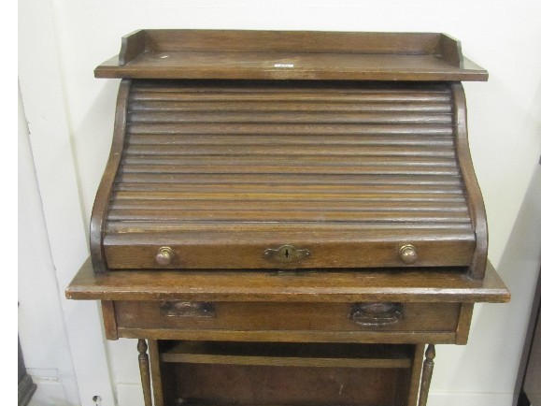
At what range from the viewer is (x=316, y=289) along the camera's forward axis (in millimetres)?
1230

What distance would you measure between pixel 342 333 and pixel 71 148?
1.03 metres

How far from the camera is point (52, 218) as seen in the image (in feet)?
5.99

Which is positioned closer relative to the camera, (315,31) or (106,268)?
(106,268)

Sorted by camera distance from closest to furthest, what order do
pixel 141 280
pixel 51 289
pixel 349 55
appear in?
pixel 141 280 → pixel 349 55 → pixel 51 289

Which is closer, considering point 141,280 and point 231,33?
point 141,280

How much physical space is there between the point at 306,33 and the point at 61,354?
143 centimetres

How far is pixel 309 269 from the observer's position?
1302 millimetres

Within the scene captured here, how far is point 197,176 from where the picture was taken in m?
1.39

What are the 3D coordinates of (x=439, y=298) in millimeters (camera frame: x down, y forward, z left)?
(216, 1227, -382)

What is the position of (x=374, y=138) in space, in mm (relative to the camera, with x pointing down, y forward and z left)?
(-163, 1427, -266)

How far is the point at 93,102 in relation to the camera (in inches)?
67.9

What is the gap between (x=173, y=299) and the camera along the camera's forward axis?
127cm

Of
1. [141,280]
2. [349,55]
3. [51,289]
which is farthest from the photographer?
[51,289]

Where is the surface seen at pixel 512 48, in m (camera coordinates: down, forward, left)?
(-0.44, 1.62, -0.70)

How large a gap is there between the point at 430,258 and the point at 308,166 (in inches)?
14.6

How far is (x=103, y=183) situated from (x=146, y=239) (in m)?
0.18

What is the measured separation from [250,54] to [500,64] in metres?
0.73

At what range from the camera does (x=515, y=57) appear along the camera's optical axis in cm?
162

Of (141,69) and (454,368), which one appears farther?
(454,368)

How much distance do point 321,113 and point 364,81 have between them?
14cm

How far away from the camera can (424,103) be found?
1454 millimetres

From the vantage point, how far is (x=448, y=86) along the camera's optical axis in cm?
146
